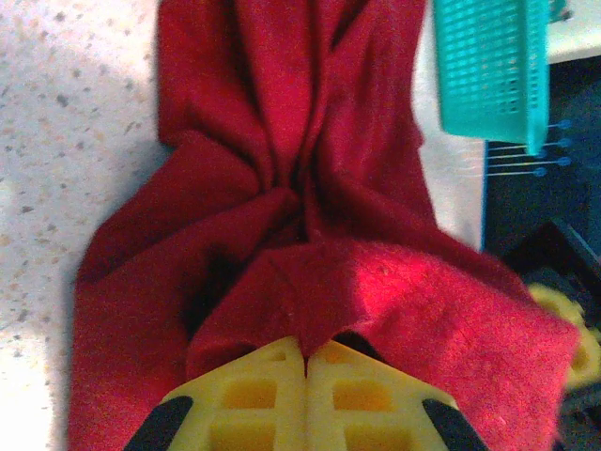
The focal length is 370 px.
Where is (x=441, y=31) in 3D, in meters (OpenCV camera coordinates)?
(0.173, -0.237, 0.443)

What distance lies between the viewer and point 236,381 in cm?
7.0

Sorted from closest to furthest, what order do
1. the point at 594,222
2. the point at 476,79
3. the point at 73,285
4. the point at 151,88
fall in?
the point at 73,285, the point at 151,88, the point at 476,79, the point at 594,222

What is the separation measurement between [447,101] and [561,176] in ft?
1.292

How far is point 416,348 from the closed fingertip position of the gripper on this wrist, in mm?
32

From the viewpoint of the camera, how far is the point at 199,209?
151 mm

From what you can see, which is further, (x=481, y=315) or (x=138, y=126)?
(x=138, y=126)

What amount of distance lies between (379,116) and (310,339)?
0.760 ft

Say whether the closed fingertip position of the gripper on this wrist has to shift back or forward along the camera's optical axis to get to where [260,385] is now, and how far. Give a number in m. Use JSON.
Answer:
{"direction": "back", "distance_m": 0.022}

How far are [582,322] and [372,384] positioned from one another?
13.8cm

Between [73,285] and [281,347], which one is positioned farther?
[73,285]

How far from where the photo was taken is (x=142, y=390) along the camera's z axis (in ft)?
0.420

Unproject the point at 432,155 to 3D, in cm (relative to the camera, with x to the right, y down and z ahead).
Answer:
(16.5, -8.7, 45.5)

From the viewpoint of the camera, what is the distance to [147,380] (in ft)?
0.422

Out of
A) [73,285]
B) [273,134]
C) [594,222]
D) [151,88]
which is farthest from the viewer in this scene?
[594,222]

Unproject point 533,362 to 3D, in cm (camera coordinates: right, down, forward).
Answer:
(7.6, 4.5, 11.8)

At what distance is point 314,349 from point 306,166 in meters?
0.132

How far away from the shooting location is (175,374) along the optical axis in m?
0.132

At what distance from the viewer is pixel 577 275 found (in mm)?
169

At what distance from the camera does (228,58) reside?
0.172 m

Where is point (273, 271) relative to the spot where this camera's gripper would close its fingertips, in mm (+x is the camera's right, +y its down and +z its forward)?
(-9, -21, 13)

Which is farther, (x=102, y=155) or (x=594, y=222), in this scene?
(x=594, y=222)

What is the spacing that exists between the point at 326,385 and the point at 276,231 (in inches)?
4.30

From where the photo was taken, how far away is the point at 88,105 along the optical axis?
0.133m

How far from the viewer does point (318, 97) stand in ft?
0.676

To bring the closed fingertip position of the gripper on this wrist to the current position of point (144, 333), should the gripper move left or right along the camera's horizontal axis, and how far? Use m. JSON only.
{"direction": "left", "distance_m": 0.056}

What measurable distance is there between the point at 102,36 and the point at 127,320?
0.349 ft
